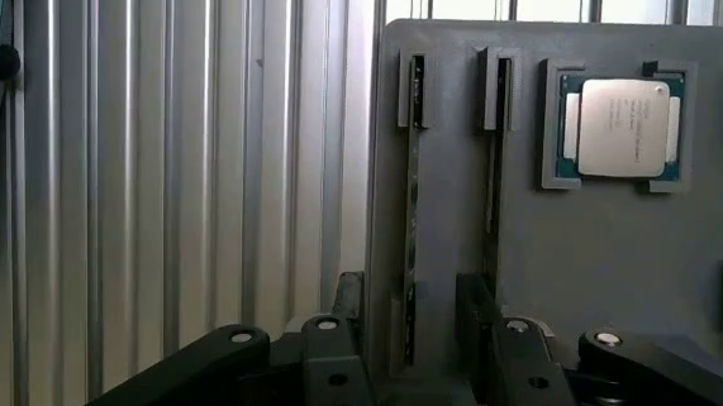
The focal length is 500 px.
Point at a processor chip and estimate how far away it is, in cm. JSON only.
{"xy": [622, 110], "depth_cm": 21.4}
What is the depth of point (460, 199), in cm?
23.4
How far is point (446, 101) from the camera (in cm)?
23.2
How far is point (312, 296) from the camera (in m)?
0.250
